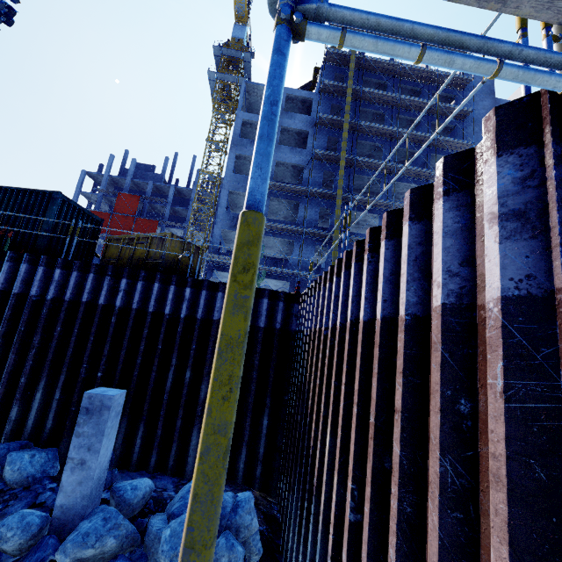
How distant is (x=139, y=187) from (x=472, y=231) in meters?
62.1

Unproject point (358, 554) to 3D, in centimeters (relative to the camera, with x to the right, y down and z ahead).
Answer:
(80, 281, 288)

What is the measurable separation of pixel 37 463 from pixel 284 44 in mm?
10315

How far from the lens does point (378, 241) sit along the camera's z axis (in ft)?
11.8

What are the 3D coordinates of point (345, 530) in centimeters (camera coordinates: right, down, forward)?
(70, 272, 306)

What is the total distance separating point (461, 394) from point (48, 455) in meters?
10.1

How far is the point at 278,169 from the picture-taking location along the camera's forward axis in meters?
30.2

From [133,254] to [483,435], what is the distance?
11.5 m

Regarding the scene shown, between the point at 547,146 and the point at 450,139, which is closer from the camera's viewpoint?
the point at 547,146

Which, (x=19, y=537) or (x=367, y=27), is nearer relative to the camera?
(x=367, y=27)

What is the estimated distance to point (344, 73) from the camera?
30750 millimetres

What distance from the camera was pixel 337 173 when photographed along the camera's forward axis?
28219mm

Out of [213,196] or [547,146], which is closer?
[547,146]

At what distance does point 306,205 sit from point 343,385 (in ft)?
82.0

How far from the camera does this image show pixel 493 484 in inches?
55.2

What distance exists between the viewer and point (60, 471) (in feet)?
25.3

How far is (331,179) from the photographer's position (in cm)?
2780

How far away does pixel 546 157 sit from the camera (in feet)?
5.05

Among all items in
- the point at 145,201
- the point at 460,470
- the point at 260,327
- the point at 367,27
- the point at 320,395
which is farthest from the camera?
the point at 145,201

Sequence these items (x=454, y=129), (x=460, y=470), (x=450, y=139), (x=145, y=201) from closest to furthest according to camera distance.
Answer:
(x=460, y=470) → (x=450, y=139) → (x=454, y=129) → (x=145, y=201)

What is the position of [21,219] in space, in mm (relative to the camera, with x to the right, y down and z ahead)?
(-9285, -2215, 10055)

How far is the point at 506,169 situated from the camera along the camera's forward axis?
65.3 inches

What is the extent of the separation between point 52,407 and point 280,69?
10.4 meters
